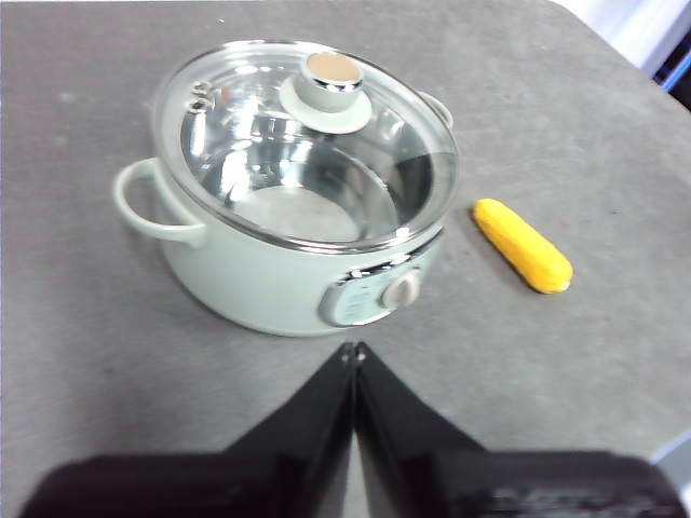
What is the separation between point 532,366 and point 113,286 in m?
0.39

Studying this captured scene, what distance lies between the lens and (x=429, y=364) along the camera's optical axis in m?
0.45

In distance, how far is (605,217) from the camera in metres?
0.64

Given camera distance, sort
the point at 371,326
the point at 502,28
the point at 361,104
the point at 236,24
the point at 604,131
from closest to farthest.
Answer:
1. the point at 361,104
2. the point at 371,326
3. the point at 236,24
4. the point at 604,131
5. the point at 502,28

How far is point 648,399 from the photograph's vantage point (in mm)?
483

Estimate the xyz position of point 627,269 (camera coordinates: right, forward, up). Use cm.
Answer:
(32.8, 59.0, -1.1)

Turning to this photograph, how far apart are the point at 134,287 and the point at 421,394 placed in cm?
26.4

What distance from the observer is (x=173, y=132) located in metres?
0.35

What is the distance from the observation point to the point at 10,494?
0.31 metres

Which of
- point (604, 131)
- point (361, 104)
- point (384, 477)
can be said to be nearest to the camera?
point (384, 477)

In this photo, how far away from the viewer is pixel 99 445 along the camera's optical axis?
0.34 meters

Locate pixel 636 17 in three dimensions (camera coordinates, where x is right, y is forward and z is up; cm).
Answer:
(73.7, 127.9, 63.2)

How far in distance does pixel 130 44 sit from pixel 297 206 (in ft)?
1.08

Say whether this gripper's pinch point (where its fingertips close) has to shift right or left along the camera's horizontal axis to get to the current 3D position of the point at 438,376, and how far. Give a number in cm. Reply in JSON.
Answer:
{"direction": "right", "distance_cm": 7.7}

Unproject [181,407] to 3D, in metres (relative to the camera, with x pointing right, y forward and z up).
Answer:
(-0.130, 0.373, -0.112)

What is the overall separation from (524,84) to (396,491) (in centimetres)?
83.3

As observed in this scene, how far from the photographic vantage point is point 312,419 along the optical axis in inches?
3.52

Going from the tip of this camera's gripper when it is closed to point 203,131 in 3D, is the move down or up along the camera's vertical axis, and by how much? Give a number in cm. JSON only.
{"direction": "up", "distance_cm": 12.9}

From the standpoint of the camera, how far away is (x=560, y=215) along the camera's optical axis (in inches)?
24.44

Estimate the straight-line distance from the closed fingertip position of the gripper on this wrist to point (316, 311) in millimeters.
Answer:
237

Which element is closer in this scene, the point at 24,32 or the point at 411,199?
the point at 411,199

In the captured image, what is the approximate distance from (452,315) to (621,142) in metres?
0.48

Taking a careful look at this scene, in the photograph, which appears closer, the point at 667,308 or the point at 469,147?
the point at 667,308

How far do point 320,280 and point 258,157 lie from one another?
0.19 meters

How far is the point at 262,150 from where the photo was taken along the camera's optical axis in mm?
472

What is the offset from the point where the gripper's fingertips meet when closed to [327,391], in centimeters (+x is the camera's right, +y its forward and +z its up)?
(-0.5, -3.2, 0.0)

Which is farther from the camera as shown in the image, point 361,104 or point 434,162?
point 434,162
